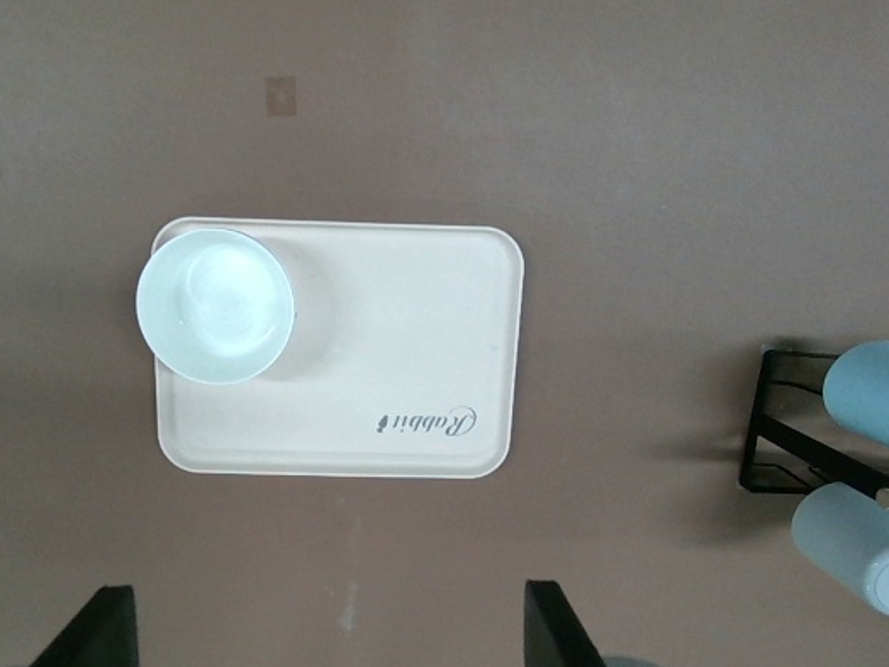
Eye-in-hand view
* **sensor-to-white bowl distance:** 21 in
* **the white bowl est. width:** 5 in
